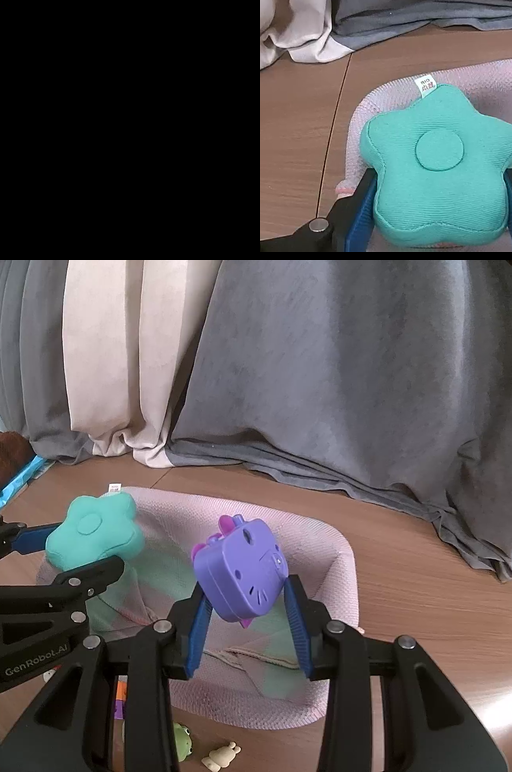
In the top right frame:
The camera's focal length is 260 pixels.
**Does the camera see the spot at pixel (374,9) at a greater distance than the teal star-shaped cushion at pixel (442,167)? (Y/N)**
Y

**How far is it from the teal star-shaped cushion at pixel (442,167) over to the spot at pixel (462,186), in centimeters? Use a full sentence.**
From the teal star-shaped cushion at pixel (442,167) to the spot at pixel (462,186) it is 1.1 cm.

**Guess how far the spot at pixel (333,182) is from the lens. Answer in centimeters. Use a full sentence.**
The distance from the camera to the spot at pixel (333,182) is 27.4 cm.

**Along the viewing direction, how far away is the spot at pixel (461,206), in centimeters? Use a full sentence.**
Looking through the camera, the spot at pixel (461,206) is about 9.4 cm away.

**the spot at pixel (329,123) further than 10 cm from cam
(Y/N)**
Y

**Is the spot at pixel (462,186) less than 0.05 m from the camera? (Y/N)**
N

